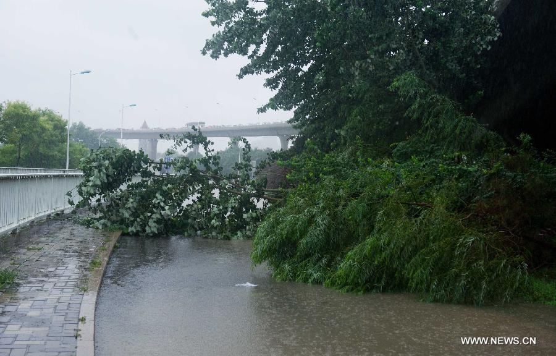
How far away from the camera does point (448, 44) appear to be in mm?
16469

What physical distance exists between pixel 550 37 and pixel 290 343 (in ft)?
42.5

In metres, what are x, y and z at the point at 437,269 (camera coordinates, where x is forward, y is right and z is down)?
(7.77, 2.05, 1.18)

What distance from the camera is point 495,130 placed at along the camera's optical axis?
16688 mm

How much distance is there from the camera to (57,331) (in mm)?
5809

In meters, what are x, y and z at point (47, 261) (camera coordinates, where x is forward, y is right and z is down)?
(10.01, -3.82, 1.38)

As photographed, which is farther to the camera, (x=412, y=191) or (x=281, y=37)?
(x=281, y=37)

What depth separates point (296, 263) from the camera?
9.41 meters

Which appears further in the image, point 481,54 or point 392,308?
point 481,54

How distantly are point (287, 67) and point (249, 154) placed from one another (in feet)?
12.0

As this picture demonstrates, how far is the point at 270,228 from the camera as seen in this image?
9.84 m

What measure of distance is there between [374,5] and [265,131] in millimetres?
61641

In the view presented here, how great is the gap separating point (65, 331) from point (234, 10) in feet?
49.5

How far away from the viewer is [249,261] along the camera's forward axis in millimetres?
11555

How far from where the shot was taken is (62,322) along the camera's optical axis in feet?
20.2

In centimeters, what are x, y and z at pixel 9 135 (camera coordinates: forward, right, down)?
(5609, -2497, -394)

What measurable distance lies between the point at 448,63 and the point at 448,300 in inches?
398

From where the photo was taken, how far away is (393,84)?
13.0 meters

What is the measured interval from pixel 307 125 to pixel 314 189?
10.3 metres

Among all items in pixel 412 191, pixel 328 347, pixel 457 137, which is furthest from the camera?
pixel 457 137

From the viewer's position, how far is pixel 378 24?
16312 millimetres

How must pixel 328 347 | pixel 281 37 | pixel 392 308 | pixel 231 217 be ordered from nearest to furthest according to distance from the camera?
pixel 328 347 < pixel 392 308 < pixel 231 217 < pixel 281 37

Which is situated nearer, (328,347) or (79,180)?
(328,347)
